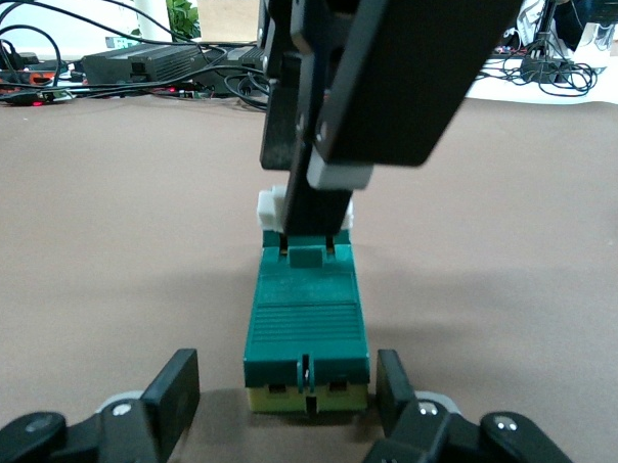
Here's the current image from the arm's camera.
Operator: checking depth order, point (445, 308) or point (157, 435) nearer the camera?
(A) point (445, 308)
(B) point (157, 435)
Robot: (B)
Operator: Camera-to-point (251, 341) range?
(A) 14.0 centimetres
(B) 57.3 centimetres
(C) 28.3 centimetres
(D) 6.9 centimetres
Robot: (A)
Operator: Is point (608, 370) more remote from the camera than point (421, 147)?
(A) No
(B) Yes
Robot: (B)
